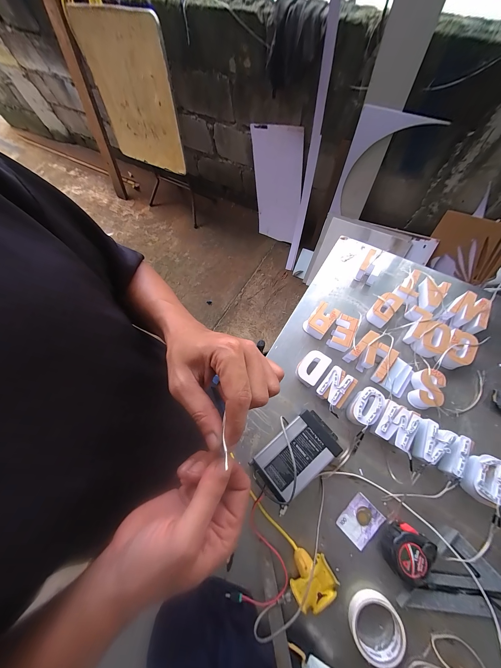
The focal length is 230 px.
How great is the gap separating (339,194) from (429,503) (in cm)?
149.5

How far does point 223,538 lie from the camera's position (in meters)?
0.18

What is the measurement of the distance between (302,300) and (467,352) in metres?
0.42

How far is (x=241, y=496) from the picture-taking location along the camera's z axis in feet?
0.63

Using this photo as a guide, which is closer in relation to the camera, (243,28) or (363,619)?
(363,619)

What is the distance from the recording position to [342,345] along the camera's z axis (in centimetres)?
58.5

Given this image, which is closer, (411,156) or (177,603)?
(177,603)

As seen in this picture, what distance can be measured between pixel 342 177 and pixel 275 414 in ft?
4.49

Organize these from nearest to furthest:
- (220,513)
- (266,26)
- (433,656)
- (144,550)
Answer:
1. (144,550)
2. (220,513)
3. (433,656)
4. (266,26)

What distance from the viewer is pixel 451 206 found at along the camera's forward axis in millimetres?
1125

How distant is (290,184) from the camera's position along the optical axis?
1.56m

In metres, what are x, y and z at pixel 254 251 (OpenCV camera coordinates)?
(0.031, -0.634, 1.780)

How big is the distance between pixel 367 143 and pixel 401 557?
1.50 meters

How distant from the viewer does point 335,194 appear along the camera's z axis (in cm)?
138.7

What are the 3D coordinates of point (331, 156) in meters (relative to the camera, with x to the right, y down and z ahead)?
(0.453, -0.992, 1.288)

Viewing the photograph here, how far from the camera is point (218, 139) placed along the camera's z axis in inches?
60.81

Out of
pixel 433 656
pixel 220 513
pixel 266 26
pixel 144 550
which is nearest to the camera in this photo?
pixel 144 550

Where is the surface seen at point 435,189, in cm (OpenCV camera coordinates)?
(88.6, -69.1, 110.5)

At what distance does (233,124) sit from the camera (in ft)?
4.63

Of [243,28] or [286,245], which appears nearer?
[243,28]

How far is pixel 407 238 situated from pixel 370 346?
107.1cm

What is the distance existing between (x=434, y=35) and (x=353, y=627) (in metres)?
1.62

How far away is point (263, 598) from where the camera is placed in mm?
454
